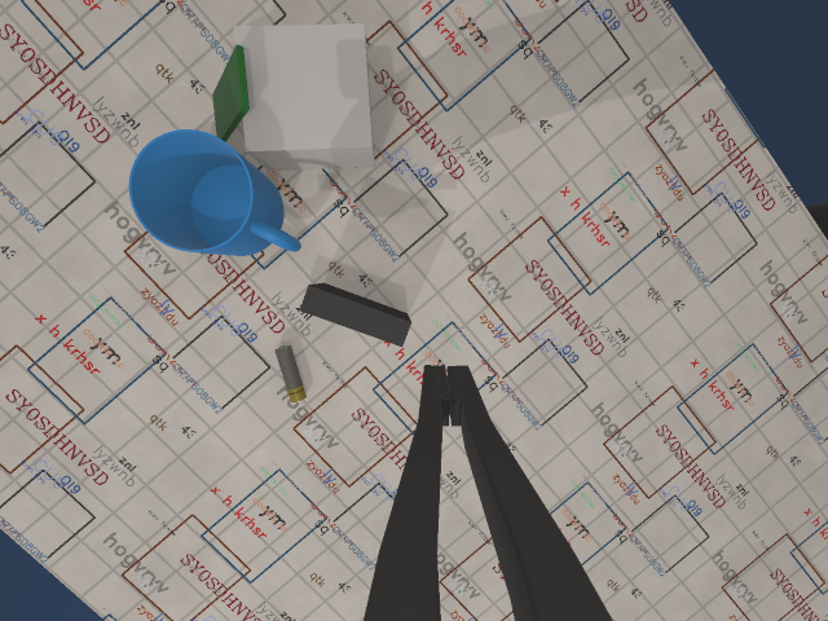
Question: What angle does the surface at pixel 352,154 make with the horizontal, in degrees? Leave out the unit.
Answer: 90

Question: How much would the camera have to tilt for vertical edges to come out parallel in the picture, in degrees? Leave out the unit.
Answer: 83

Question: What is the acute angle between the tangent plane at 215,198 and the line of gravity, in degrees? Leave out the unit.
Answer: 90

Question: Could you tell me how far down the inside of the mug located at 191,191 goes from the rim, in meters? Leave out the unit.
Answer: 0.07

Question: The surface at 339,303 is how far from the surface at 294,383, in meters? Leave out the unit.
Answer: 0.10

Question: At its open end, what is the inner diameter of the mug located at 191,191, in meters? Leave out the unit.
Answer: 0.08

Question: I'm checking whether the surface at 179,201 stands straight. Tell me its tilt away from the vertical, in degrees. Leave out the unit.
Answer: 1

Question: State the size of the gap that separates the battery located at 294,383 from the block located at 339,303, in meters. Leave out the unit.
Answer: 0.04

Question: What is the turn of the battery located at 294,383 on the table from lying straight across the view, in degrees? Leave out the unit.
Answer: 75

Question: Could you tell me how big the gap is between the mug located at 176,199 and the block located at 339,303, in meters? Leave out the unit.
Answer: 0.03

